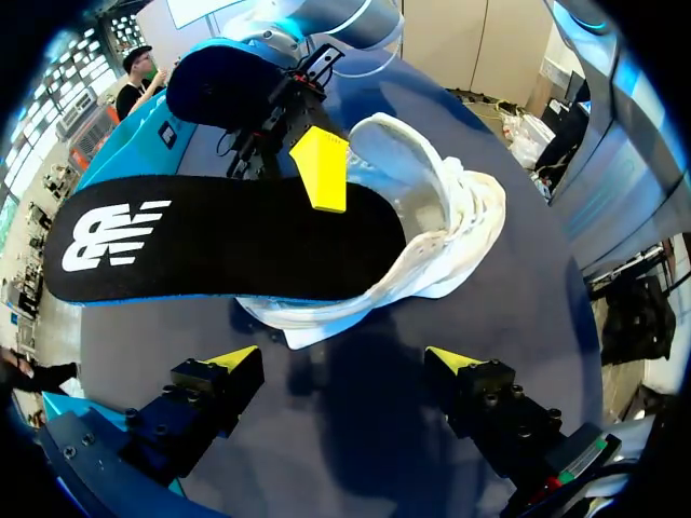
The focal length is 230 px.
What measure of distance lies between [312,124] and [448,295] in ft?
0.659

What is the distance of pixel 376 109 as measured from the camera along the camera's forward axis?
14.32 inches

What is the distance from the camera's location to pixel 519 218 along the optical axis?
247 mm

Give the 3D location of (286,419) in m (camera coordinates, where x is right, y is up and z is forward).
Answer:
(-0.056, -0.152, 0.181)

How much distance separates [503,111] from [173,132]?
2.838 meters

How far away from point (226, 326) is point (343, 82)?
573mm

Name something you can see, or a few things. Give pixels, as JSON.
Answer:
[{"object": "insole", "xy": [215, 239]}]

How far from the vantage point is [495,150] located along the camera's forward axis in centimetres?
30.5

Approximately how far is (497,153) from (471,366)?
0.394m

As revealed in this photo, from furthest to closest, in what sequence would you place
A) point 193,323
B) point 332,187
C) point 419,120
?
point 419,120 > point 193,323 > point 332,187

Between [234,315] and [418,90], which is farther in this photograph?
[418,90]

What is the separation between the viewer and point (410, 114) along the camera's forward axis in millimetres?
352

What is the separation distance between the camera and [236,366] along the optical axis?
7.6 centimetres

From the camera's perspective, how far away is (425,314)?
21.3cm

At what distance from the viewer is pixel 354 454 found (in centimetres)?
16.2

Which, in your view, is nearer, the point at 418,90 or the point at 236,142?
the point at 236,142

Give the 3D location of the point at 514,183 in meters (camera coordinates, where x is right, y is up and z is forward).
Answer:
(0.271, 0.127, 0.272)

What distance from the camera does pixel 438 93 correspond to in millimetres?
396
